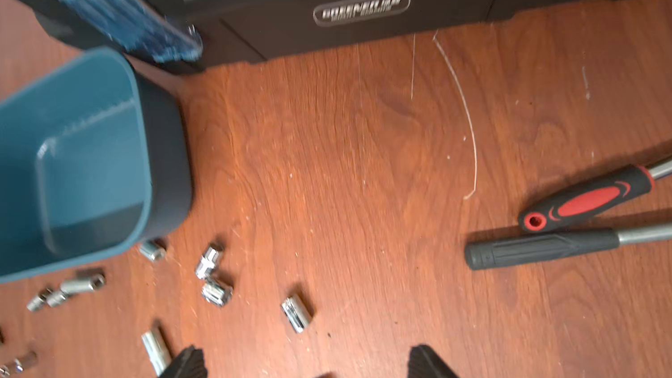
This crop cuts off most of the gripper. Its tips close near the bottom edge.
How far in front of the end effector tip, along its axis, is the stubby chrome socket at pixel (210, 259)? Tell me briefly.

The stubby chrome socket at pixel (210, 259): 15.2 centimeters.

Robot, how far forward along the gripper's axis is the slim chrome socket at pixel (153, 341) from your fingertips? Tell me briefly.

Roughly 13.7 centimeters.

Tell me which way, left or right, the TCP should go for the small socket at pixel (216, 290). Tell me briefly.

Left!

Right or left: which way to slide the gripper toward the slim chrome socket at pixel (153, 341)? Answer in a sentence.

It's left for the slim chrome socket at pixel (153, 341).

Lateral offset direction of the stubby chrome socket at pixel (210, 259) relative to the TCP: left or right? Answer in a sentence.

For the stubby chrome socket at pixel (210, 259), it's left.

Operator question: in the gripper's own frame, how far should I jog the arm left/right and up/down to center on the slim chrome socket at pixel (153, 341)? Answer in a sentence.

To line the gripper up with the slim chrome socket at pixel (153, 341) in its own frame, it should move 15.3 centimeters to the left and 15.7 centimeters down.

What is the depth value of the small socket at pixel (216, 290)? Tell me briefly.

About 26.2 centimeters from the camera.

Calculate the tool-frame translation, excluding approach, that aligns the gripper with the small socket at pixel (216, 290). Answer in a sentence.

To line the gripper up with the small socket at pixel (216, 290) in its own frame, it should move 8.5 centimeters to the left and 9.8 centimeters down.

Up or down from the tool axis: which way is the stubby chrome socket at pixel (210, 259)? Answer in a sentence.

To aim directly at the stubby chrome socket at pixel (210, 259), the end effector must shift, in its own frame, down.

